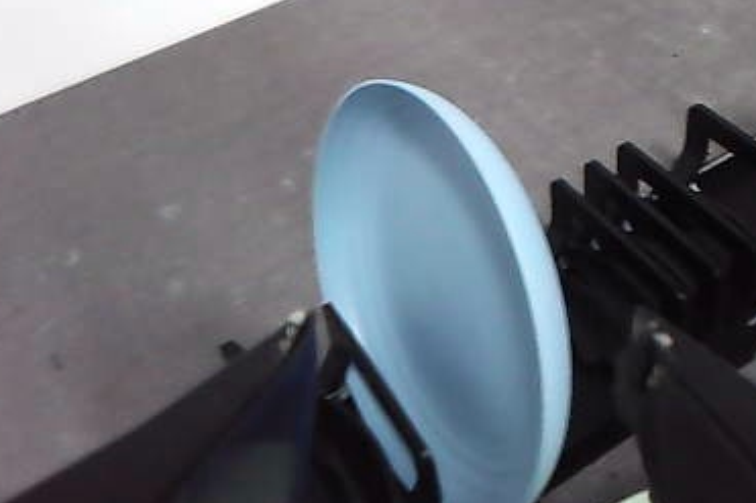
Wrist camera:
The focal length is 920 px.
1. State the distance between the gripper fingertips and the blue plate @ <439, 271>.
The gap is 30.9 cm.
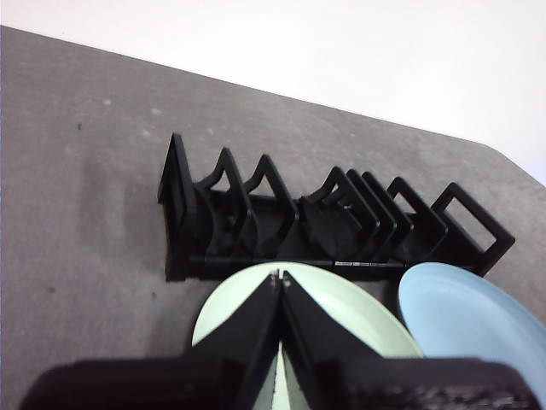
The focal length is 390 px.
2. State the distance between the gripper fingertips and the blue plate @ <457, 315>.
The gap is 37.3 cm.
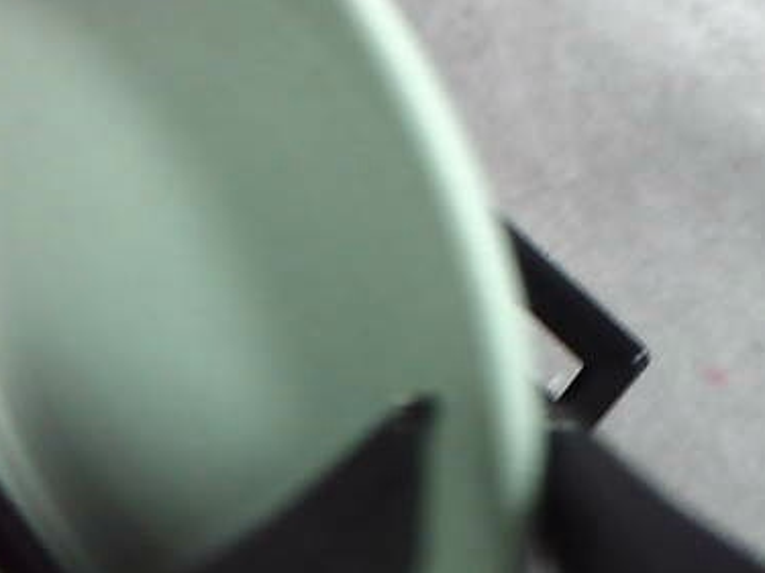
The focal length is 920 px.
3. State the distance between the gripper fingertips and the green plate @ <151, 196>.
The gap is 8.1 cm.
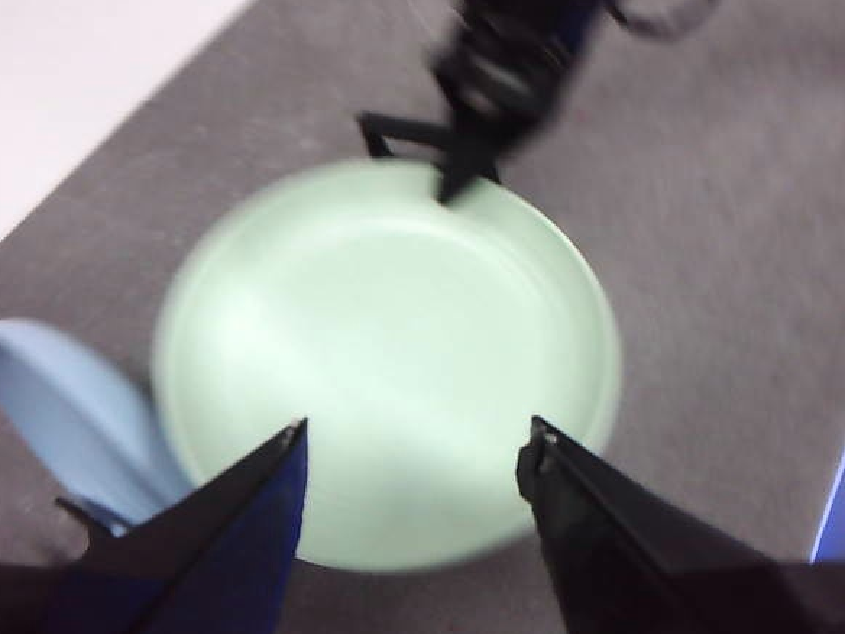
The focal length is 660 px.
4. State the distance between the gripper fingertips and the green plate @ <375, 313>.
The gap is 21.5 cm.
